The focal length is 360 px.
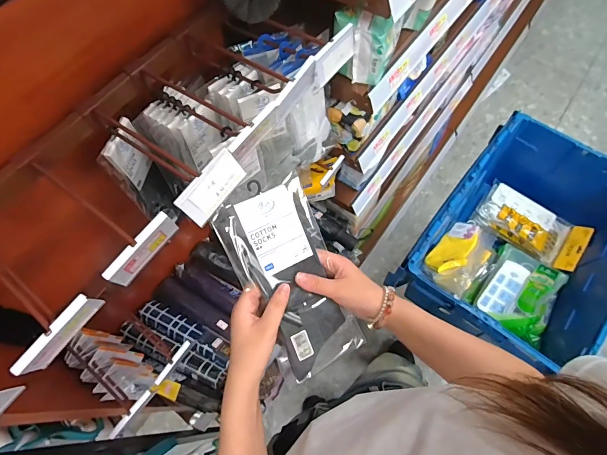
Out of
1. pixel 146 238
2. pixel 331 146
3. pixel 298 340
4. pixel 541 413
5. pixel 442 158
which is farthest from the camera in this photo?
pixel 442 158

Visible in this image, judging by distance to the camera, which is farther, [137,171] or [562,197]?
[562,197]

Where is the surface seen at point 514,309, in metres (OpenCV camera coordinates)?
(0.525, 0.205, 0.906)

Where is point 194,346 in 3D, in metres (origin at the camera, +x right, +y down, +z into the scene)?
(-0.254, 0.277, 0.844)

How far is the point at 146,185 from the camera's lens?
575 millimetres

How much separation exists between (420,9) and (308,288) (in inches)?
20.37

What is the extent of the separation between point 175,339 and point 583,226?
3.856ft

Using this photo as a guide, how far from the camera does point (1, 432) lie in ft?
1.63

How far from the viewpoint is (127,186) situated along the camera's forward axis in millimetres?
534

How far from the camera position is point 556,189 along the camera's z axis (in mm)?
1075

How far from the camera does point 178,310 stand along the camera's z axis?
89.1 centimetres

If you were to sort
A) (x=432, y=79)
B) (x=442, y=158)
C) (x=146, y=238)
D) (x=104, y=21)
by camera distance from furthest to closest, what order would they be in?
(x=442, y=158) > (x=432, y=79) > (x=104, y=21) > (x=146, y=238)

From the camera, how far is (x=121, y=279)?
0.37 metres

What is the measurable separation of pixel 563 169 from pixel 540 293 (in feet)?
1.23

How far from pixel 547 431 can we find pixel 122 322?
2.855ft

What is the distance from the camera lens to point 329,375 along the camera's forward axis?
4.635 feet

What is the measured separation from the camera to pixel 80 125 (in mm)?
477

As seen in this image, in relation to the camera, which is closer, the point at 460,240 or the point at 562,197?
the point at 460,240

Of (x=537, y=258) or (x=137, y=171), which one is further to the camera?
(x=537, y=258)

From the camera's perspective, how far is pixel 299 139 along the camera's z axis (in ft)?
2.07

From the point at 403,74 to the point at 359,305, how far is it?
1.417 feet

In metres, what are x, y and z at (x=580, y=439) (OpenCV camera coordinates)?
(0.169, 0.129, 0.222)

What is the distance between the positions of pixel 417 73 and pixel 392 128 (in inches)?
4.95
